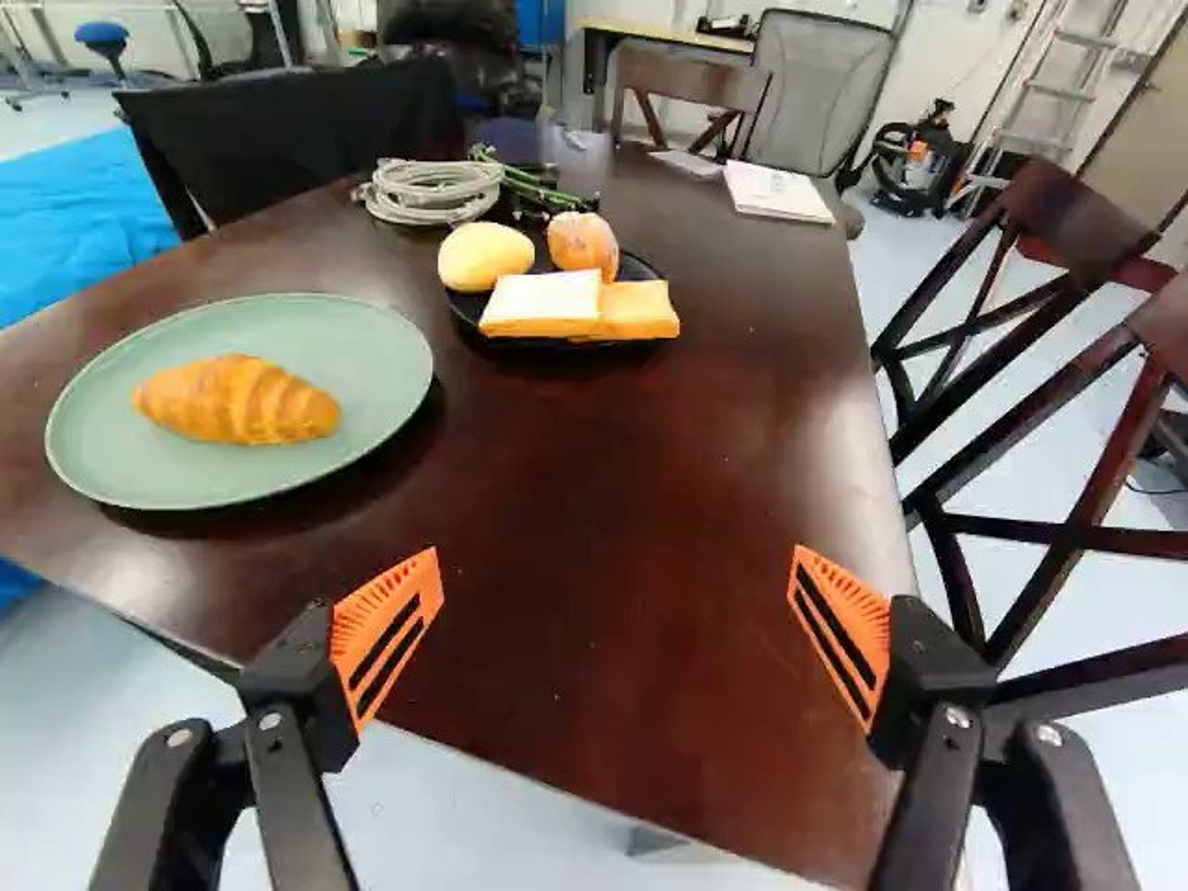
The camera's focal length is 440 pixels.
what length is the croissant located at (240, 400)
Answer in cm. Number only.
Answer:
13.3
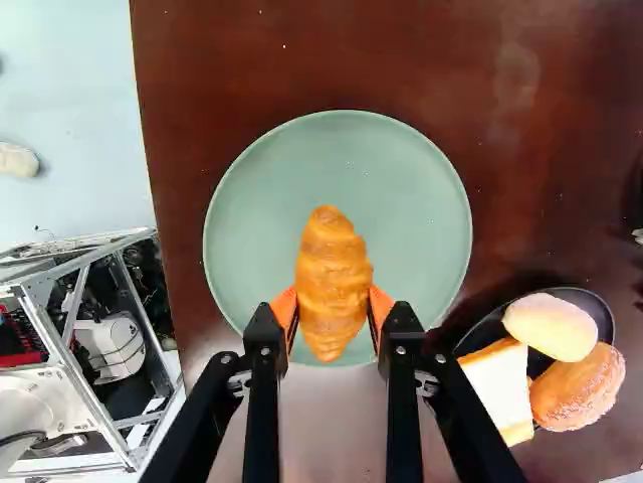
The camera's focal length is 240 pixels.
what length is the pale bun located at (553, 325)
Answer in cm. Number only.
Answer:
9.9
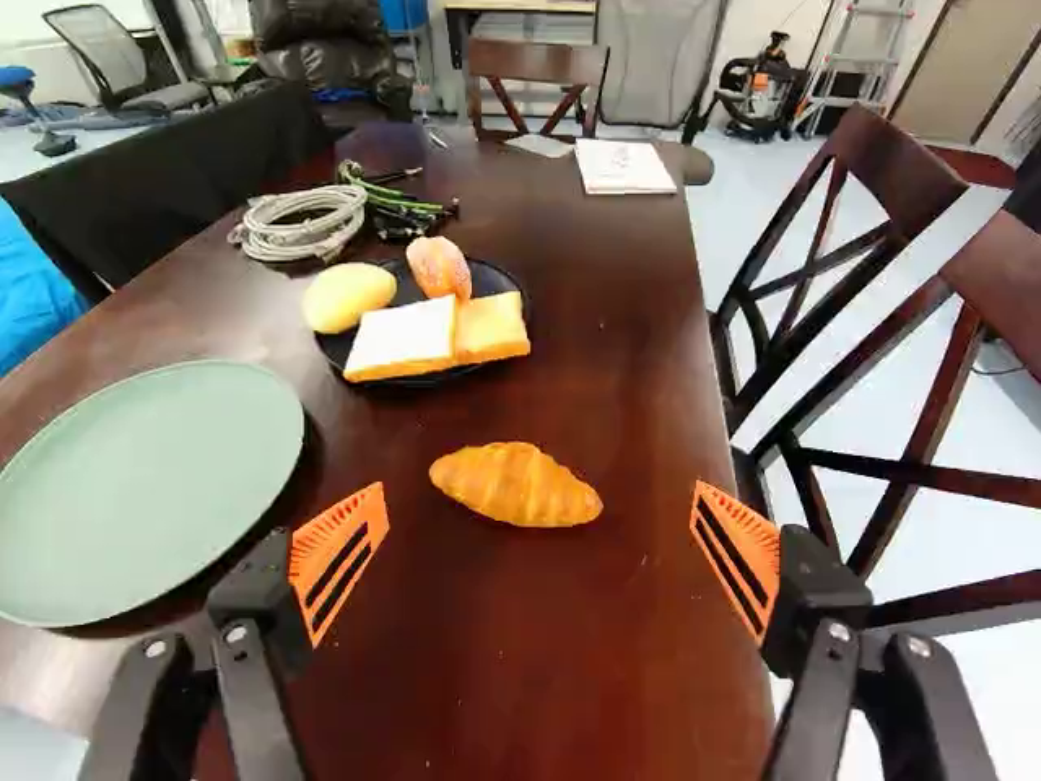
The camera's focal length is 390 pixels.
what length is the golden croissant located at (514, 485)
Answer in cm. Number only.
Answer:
12.6
